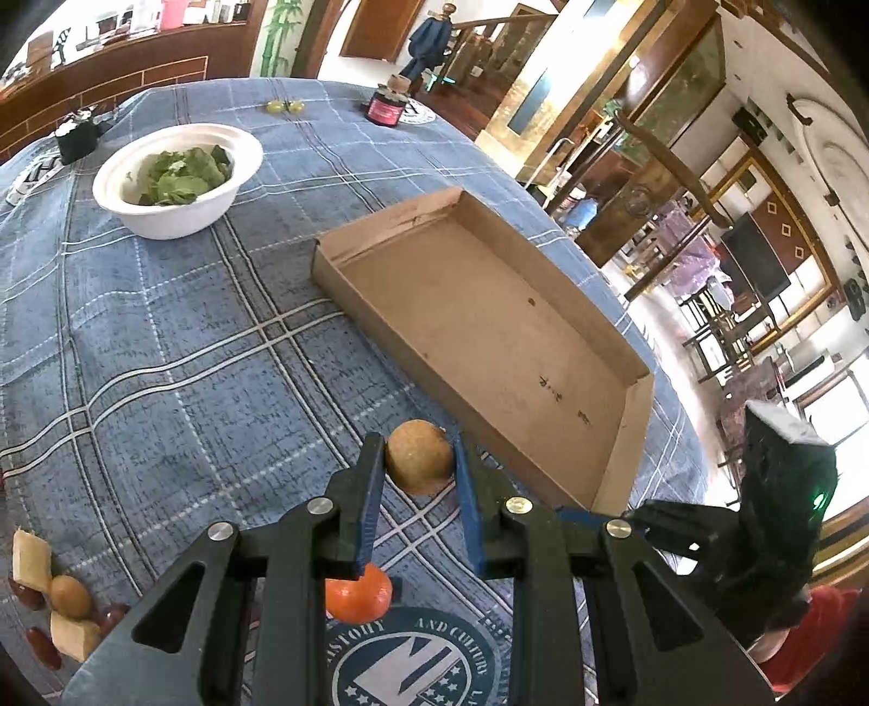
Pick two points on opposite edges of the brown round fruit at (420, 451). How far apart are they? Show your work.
Physical span ≈ 2.8 cm
Edge pixels: (420, 418), (420, 495)
Span in pixels = 495 − 418 = 77 px
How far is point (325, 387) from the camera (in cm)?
20.5
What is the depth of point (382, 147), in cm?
39.5
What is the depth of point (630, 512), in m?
0.166
